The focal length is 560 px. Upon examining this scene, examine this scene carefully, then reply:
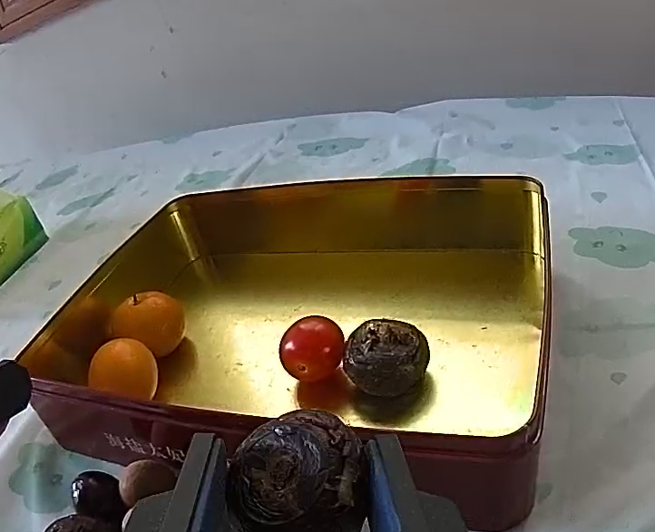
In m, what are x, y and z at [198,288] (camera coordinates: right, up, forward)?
(-0.083, -0.014, 0.352)

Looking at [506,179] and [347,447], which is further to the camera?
[506,179]

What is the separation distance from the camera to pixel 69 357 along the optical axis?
275mm

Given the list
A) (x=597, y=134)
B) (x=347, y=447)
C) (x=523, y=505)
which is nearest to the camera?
(x=347, y=447)

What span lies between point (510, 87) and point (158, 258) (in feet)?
1.58

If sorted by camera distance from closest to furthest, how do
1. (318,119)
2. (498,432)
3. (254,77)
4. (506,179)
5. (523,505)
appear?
(523,505), (498,432), (506,179), (318,119), (254,77)

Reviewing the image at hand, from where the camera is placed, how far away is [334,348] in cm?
24.7

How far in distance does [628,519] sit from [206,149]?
0.54m

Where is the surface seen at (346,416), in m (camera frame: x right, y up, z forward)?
(0.008, -0.065, 0.236)

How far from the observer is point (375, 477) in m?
0.10

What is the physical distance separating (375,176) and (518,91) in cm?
30.4

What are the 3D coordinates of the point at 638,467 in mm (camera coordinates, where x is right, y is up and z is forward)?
(118, -73, 177)

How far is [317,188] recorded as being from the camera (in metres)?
0.33

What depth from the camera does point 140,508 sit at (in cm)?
8.9

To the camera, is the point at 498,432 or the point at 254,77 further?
the point at 254,77

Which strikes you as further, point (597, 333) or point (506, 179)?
point (506, 179)

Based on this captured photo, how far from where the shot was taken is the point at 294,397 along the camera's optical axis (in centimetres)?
25.4

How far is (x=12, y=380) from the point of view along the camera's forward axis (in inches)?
6.41

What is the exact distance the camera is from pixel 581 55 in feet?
1.88

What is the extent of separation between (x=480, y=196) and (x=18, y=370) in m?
0.24

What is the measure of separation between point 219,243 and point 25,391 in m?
0.22

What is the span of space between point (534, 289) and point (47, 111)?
91.6 cm

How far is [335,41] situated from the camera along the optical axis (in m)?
0.67
